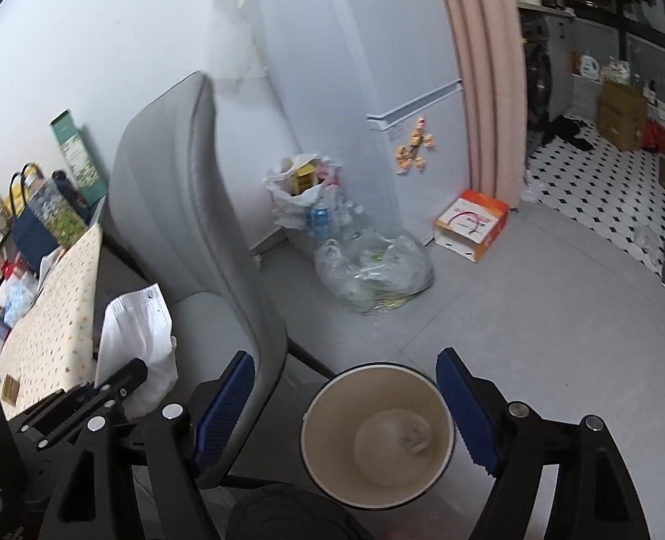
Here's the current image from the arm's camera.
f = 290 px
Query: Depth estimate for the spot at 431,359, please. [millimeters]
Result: About 837 mm.
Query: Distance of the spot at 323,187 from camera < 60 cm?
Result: No.
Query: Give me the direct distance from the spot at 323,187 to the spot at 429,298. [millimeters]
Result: 545 mm or so.
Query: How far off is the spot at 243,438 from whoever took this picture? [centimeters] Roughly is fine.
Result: I'd estimate 46 cm.
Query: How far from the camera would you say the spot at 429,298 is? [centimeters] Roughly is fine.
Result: Looks like 98 cm.
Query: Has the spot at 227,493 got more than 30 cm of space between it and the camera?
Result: Yes.
